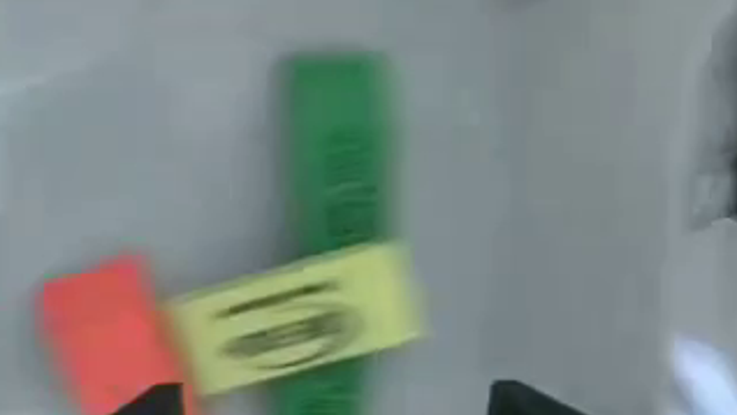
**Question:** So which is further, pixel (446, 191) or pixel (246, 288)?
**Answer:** pixel (446, 191)

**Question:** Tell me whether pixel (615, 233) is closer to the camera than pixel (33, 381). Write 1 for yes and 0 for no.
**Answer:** 0

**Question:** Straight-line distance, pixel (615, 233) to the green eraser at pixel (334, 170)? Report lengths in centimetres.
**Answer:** roughly 7.4 cm

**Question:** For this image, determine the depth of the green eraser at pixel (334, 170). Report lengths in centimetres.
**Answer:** roughly 16.0 cm

